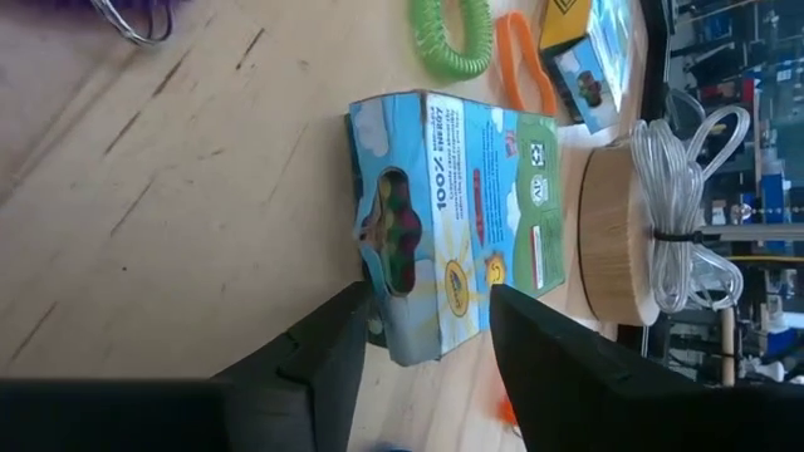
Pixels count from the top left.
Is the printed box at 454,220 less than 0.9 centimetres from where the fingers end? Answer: no
